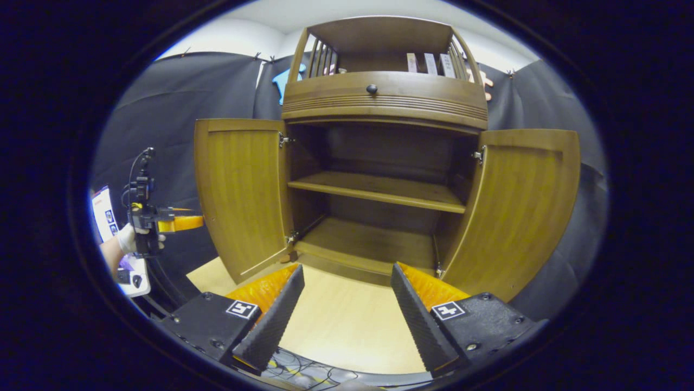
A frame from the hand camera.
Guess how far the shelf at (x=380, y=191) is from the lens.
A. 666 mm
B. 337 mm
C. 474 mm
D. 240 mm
C.
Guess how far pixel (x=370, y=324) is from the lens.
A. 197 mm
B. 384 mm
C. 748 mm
B.
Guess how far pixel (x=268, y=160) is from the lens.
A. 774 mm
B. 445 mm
B.
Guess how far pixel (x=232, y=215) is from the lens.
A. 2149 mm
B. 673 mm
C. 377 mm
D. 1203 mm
C.
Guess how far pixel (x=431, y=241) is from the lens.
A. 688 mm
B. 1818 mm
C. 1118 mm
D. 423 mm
A.
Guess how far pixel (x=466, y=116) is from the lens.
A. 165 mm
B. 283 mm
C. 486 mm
B.
